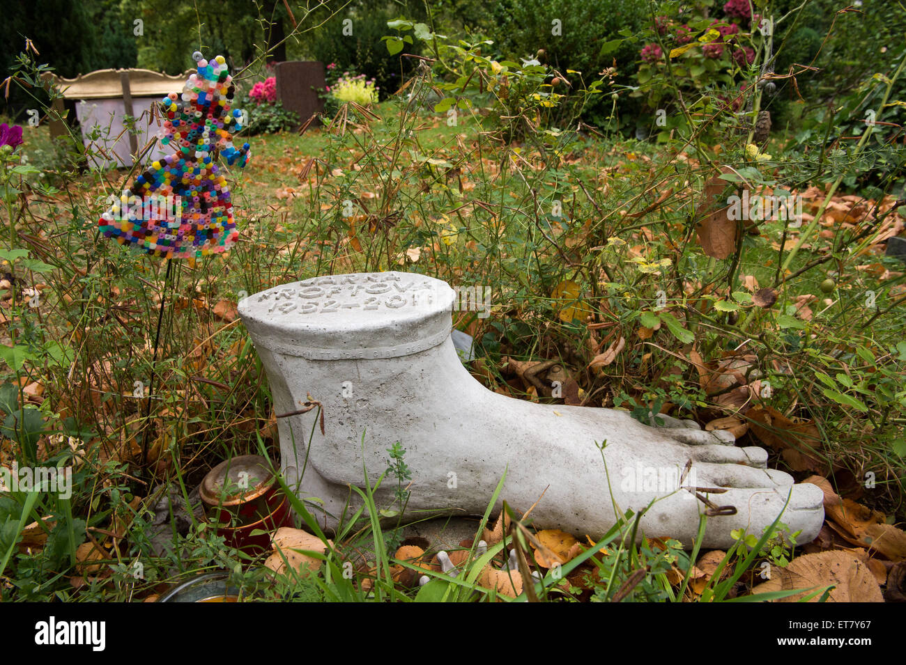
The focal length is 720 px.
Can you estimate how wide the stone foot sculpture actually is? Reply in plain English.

Looks like 0.178 metres.

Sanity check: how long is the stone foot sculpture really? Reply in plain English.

0.472 metres end to end.

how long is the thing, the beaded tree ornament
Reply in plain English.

It comes to about 0.152 metres.

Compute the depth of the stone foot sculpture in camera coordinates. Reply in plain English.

Estimated at 0.588 metres.

